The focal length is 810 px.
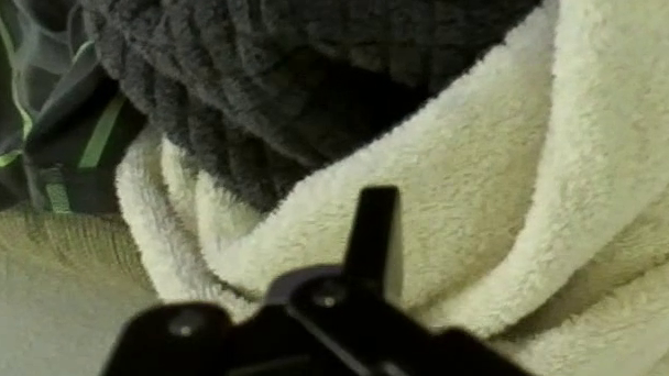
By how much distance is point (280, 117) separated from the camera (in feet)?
0.933

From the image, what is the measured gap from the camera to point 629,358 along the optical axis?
28.2 cm

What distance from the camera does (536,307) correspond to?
0.268m

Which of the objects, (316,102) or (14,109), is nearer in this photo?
(316,102)

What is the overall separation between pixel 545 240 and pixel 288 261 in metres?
0.089

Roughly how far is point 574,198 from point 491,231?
3.6 cm

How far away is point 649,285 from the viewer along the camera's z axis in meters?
0.269

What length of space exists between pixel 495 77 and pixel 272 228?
3.68 inches

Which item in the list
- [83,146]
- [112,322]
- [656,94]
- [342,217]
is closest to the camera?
[656,94]

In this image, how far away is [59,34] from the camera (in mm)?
444

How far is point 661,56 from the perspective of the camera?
9.00 inches

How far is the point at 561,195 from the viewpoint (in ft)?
0.785

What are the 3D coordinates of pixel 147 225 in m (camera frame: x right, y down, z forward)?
(-0.071, 0.014, 0.332)

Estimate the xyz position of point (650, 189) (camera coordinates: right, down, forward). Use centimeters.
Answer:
(10.0, 0.1, 24.6)

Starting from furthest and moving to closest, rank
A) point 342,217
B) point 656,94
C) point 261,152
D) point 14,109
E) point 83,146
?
point 14,109, point 83,146, point 261,152, point 342,217, point 656,94

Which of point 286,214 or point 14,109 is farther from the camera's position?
point 14,109

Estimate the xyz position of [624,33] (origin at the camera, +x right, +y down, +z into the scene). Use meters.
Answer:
(0.084, -0.045, 0.223)

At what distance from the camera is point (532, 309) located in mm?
268

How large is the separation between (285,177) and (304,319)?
193 mm

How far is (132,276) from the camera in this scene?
2.100 ft

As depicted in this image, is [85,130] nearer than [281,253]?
No

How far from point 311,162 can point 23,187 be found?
35.1 centimetres

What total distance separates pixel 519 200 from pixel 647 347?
0.078 meters
